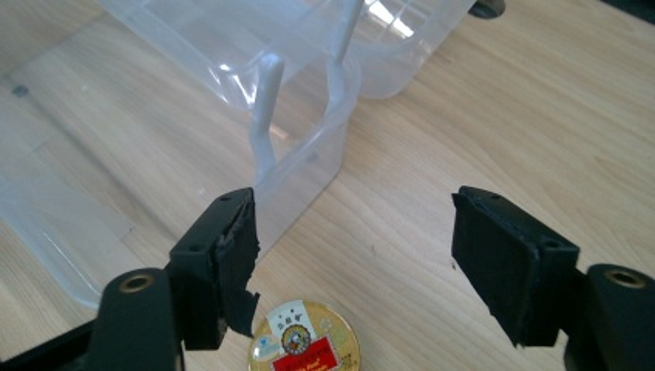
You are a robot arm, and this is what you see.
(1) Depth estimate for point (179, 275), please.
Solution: Roughly 68 millimetres from the viewpoint.
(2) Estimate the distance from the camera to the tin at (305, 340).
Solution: That's 209 millimetres.
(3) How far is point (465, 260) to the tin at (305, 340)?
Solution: Around 148 millimetres, point to point.
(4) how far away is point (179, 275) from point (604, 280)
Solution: approx 82 millimetres
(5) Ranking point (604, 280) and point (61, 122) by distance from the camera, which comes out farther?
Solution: My answer is point (61, 122).
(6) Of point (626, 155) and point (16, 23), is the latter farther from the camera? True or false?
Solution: true
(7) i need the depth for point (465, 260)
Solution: About 93 millimetres.
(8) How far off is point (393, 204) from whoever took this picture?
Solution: Point (393, 204) sits about 269 millimetres away.
